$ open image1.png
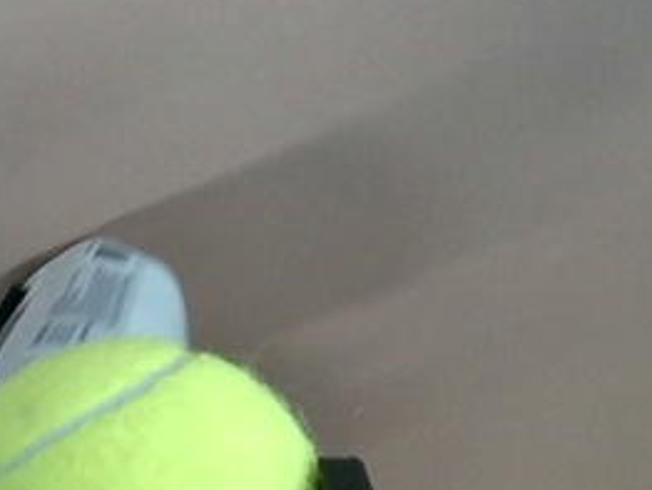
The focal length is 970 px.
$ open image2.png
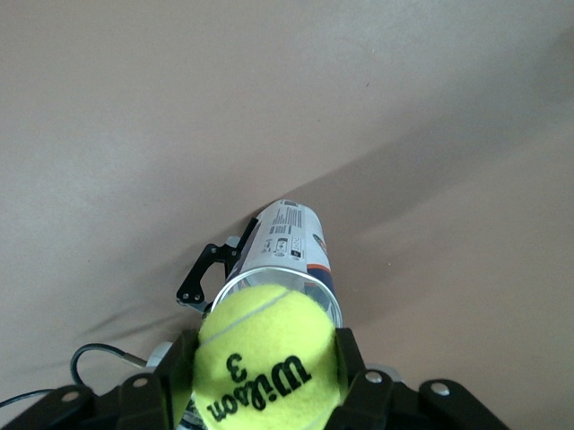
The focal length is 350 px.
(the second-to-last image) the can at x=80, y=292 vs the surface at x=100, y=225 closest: The can at x=80, y=292
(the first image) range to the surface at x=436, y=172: 45 cm
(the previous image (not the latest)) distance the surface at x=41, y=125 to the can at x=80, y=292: 10 cm
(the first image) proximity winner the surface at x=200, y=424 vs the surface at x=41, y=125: The surface at x=200, y=424
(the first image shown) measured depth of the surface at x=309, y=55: 42 cm
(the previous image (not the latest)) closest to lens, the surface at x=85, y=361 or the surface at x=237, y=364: The surface at x=85, y=361
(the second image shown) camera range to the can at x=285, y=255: 21 cm
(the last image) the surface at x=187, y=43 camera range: 34 cm
